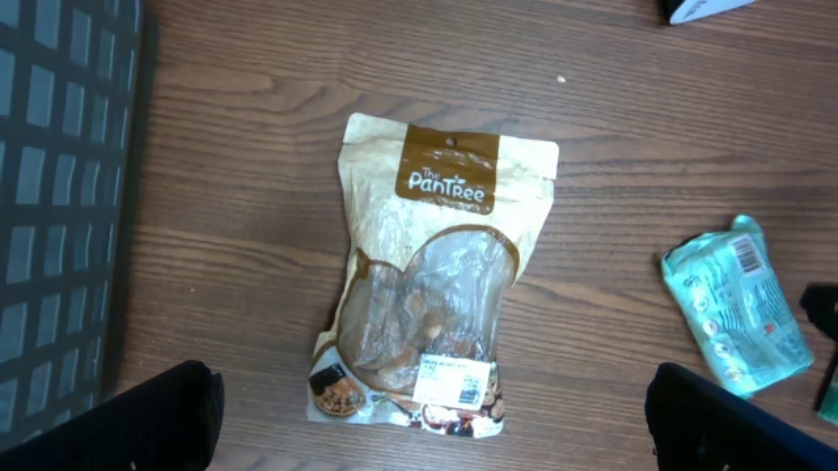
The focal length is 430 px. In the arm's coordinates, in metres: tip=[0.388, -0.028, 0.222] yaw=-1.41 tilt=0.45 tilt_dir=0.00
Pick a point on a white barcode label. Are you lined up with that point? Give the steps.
White barcode label: pixel (452, 380)
Spot straight below the gripper: (400, 283)
Error right in the image ≈ 0.036 m
Error up in the image ≈ -0.068 m
Image right, in the arm's axes = (cos(yaw), sin(yaw)) = (cos(-1.41), sin(-1.41)) = (0.160, -0.987)
Image up, in the arm's axes = (-sin(yaw), cos(yaw)) = (0.987, 0.160)
Move = error right · image right + error up · image up = 0.036 · (0.160, -0.987) + (-0.068) · (0.987, 0.160) = (-0.061, -0.046) m
Goal = tip + move = (0.388, -0.028) + (-0.061, -0.046) = (0.327, -0.074) m
Distance to move = √((-0.061)² + (-0.046)²) = 0.076 m
Lined up (within 0.02 m)? 0.076 ≥ 0.02, so no
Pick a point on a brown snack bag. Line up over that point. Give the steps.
Brown snack bag: pixel (449, 190)
Spot straight below the gripper: (400, 283)
Error right in the image ≈ 0.034 m
Error up in the image ≈ 0.064 m
Image right, in the arm's axes = (cos(yaw), sin(yaw)) = (cos(-1.41), sin(-1.41)) = (0.160, -0.987)
Image up, in the arm's axes = (-sin(yaw), cos(yaw)) = (0.987, 0.160)
Move = error right · image right + error up · image up = 0.034 · (0.160, -0.987) + 0.064 · (0.987, 0.160) = (0.069, -0.023) m
Goal = tip + move = (0.388, -0.028) + (0.069, -0.023) = (0.457, -0.051) m
Distance to move = √(0.069² + (-0.023)²) = 0.073 m
Already lined up (within 0.02 m)? 0.073 ≥ 0.02, so no
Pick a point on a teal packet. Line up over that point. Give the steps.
Teal packet: pixel (720, 279)
Spot straight below the gripper: (400, 283)
Error right in the image ≈ 0.242 m
Error up in the image ≈ 0.000 m
Image right, in the arm's axes = (cos(yaw), sin(yaw)) = (cos(-1.41), sin(-1.41)) = (0.160, -0.987)
Image up, in the arm's axes = (-sin(yaw), cos(yaw)) = (0.987, 0.160)
Move = error right · image right + error up · image up = 0.242 · (0.160, -0.987) + 0.000 · (0.987, 0.160) = (0.039, -0.239) m
Goal = tip + move = (0.388, -0.028) + (0.039, -0.239) = (0.427, -0.267) m
Distance to move = √(0.039² + (-0.239)²) = 0.242 m
Already lined up (within 0.02 m)? 0.242 ≥ 0.02, so no
